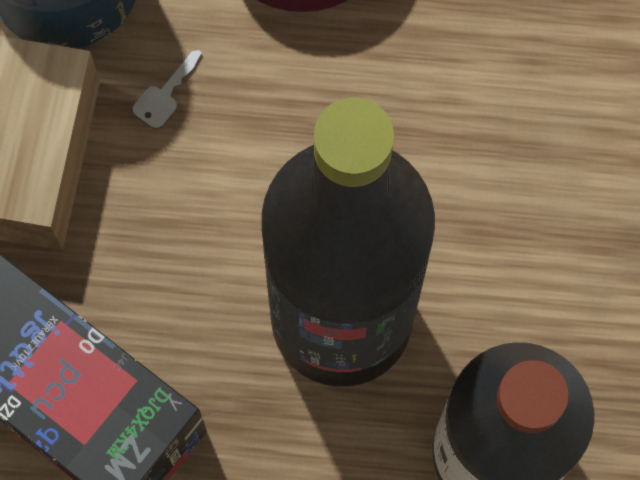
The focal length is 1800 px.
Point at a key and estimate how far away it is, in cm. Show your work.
Location: (162, 97)
Edges: (143, 121), (200, 51)
Size in pixels = √((200 - 143)² + (121 - 51)²) = 90 px
True size ≈ 5.1 cm
Distance from the camera = focal length × true size / size in pixels = 1800 × 5.1 / 90 = 102.0 cm
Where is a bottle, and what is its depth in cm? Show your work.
Location: (514, 417)
Edges: (443, 410), (593, 410)
Size in pixels = 593 - 443 = 150 px
True size ≈ 6.9 cm
Distance from the camera = focal length × true size / size in pixels = 1800 × 6.9 / 150 = 82.8 cm
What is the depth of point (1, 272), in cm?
90.0
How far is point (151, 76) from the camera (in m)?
1.001
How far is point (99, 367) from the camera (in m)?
0.887
